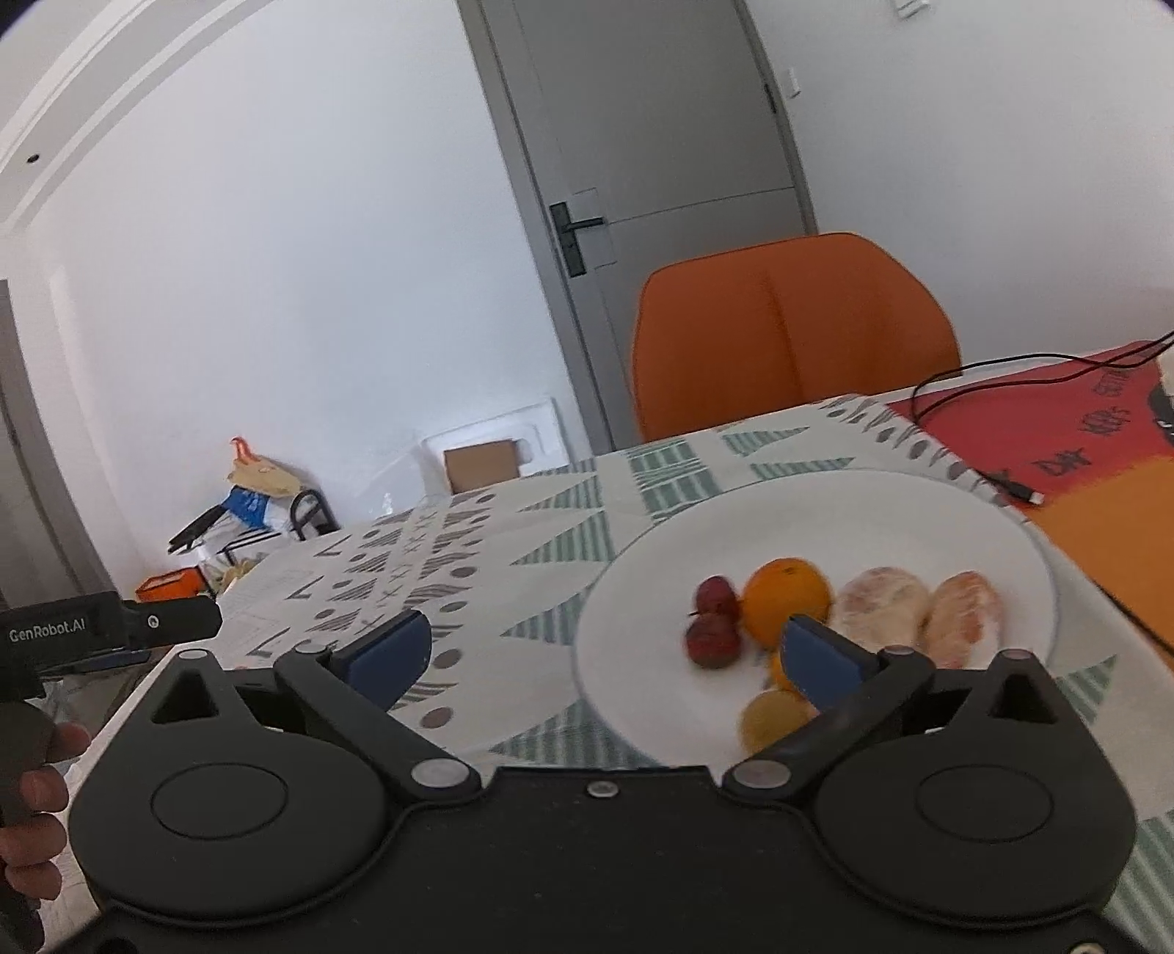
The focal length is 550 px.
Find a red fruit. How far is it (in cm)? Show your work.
Pixel: (711, 637)
Edges: (684, 641), (741, 641)
Size in pixels = 741 - 684 = 57 px
Real size ≈ 2.5 cm
Depth = focal length · real size / size in pixels = 550 · 2.5 / 57 = 24.1 cm
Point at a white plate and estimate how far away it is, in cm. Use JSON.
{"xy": [850, 521], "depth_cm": 27.2}
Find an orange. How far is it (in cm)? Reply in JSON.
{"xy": [780, 591], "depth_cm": 22.0}
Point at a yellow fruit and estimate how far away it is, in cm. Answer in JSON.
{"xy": [772, 713], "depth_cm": 17.3}
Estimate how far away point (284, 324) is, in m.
1.62
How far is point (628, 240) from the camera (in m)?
1.55
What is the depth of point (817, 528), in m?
0.28
